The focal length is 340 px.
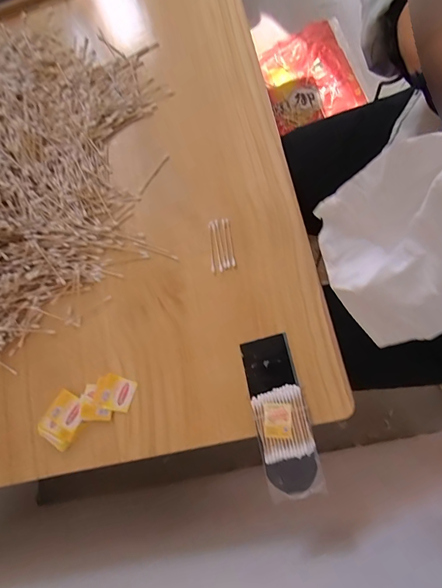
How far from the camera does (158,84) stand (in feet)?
1.849

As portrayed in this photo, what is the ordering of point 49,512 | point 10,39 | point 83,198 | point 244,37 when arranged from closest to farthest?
point 83,198 < point 244,37 < point 10,39 < point 49,512

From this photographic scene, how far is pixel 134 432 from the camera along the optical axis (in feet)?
1.385

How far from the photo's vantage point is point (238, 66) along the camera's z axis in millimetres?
558

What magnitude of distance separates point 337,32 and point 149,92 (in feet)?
3.281

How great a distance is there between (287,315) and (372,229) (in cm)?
18.9

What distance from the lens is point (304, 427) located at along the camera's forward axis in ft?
1.245

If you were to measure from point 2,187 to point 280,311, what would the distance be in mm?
431

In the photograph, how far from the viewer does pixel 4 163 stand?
0.527 meters

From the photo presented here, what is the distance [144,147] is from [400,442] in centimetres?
88.4

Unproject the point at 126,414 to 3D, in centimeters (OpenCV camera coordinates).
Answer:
(-11.9, 15.3, 42.9)

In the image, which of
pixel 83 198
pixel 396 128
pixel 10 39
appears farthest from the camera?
pixel 10 39

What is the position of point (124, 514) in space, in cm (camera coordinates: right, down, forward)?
(-25.2, 58.1, 87.7)

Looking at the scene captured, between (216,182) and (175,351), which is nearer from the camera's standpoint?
(175,351)

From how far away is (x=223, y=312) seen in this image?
45.3 cm

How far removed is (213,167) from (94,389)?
0.356 m

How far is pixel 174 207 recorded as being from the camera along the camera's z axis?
19.88 inches

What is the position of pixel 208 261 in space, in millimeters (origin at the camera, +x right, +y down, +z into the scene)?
(-17, -44, 468)

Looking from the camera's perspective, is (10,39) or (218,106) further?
(10,39)

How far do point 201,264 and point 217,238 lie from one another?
4.2cm

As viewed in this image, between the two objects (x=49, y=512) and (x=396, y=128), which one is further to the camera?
(x=49, y=512)

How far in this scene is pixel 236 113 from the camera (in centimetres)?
53.6

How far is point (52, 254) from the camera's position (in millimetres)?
493
